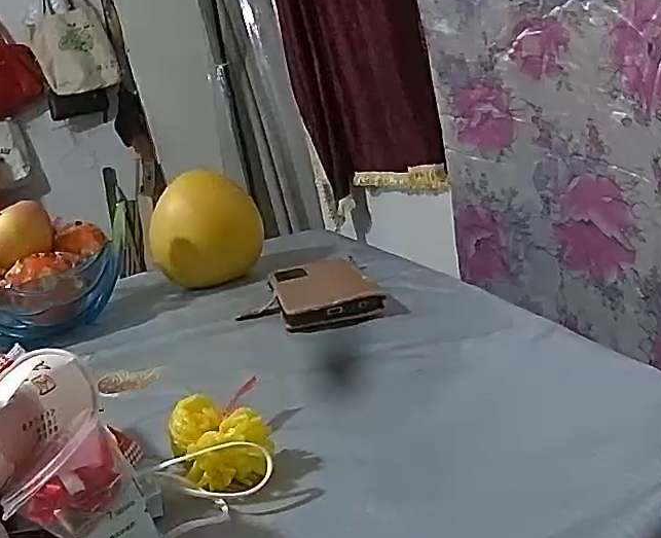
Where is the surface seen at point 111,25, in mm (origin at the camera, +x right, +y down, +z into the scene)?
(-803, -1017, 2314)

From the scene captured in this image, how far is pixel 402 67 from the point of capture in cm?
80.2

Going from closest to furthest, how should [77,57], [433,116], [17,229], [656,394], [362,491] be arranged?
[362,491] → [656,394] → [17,229] → [433,116] → [77,57]

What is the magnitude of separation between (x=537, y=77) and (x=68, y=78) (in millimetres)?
2090

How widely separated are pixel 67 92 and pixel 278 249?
71.30 inches

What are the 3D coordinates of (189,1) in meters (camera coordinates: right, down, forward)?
(-0.485, -1.076, 2.307)

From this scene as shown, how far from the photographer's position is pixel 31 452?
9.58 inches

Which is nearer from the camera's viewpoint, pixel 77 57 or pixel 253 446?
pixel 253 446

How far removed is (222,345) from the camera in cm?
51.0

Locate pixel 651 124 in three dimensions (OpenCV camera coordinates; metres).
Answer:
(0.274, -0.134, 0.481)

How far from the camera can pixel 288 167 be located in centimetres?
248.4

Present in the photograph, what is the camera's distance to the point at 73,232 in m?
0.66

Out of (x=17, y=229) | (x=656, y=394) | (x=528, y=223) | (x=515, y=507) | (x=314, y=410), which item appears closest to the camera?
(x=515, y=507)

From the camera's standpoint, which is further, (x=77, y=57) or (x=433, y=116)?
(x=77, y=57)

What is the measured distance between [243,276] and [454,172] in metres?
0.30

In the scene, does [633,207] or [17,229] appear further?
[17,229]

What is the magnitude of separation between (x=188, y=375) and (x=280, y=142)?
6.833ft

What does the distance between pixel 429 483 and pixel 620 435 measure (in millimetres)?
105

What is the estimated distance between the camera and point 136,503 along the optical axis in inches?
9.10

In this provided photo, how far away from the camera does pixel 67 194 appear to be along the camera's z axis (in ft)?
7.99

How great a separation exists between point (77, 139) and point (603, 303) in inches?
89.71

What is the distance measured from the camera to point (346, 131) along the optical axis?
121.7cm

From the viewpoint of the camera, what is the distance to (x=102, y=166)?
2.46m
